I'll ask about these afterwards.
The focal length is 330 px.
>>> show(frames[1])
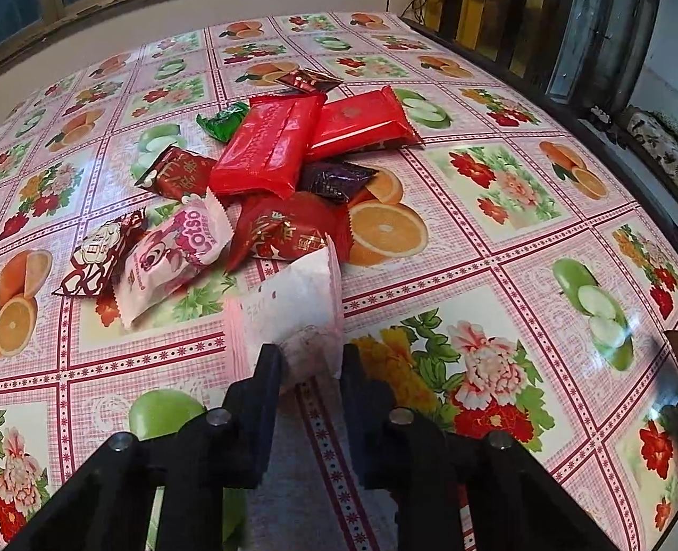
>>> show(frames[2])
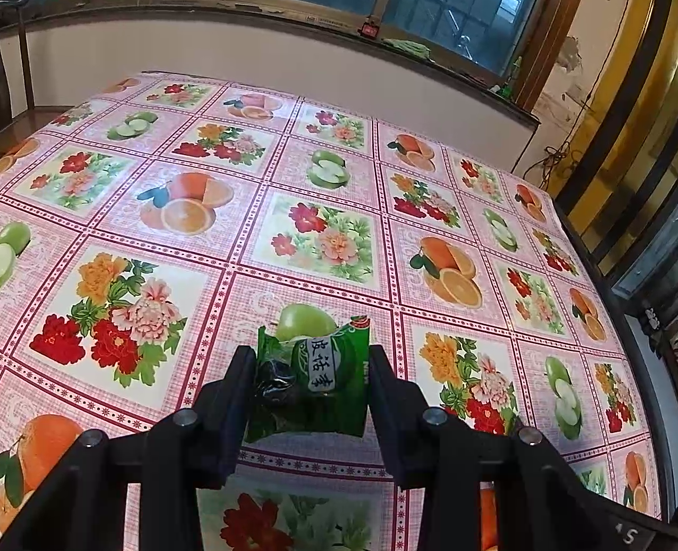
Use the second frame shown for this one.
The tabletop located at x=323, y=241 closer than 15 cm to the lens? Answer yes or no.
No
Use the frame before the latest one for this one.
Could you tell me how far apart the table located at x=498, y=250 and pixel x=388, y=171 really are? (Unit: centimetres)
9.4
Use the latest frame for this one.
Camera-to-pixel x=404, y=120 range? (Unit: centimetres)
112.5
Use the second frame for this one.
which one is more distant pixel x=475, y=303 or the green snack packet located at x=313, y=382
pixel x=475, y=303
